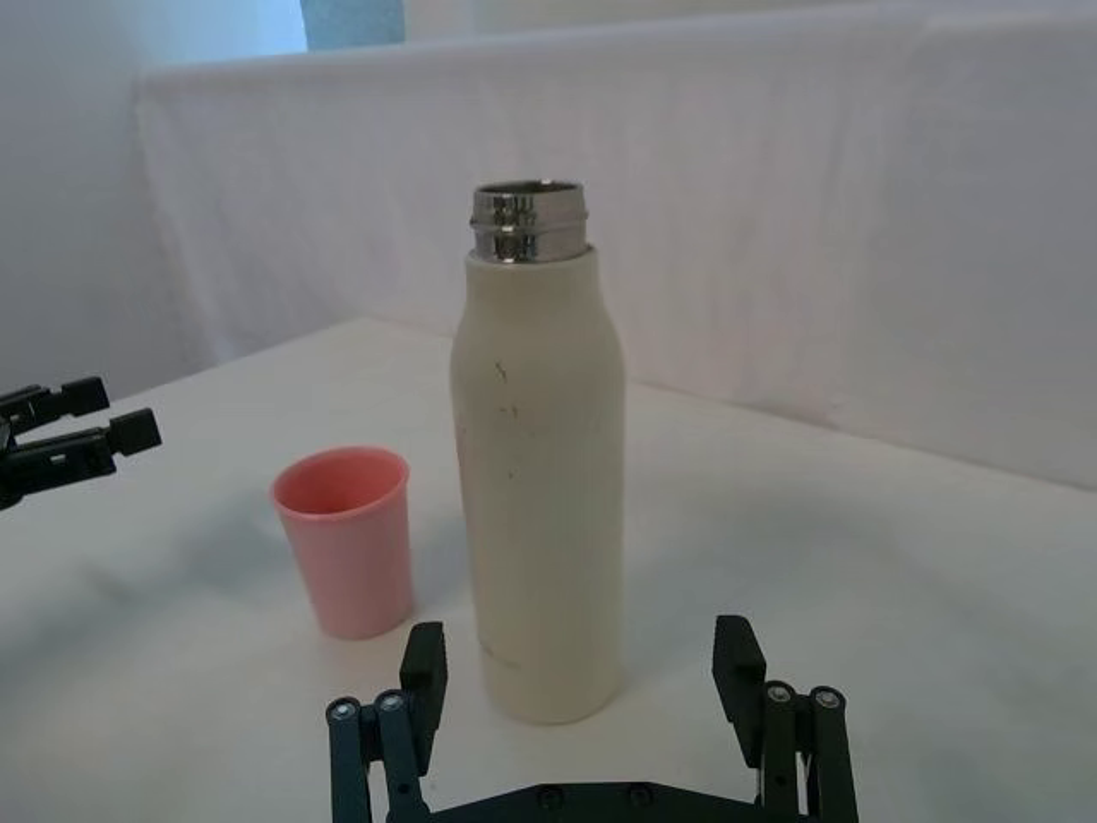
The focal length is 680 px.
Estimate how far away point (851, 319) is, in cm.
50.3
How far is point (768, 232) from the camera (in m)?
0.514
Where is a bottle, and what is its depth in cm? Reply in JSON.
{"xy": [535, 367], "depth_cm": 22.8}
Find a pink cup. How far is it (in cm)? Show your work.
Location: (326, 489)
Edges: (327, 451), (394, 626)
Span in pixels = sqrt((394 - 327)^2 + (626 - 451)^2) = 187 px
Actual span: about 10.0 cm
Distance = focal length * actual span / span in pixels = 680 * 10.0 / 187 = 36.4 cm
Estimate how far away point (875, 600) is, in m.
0.364
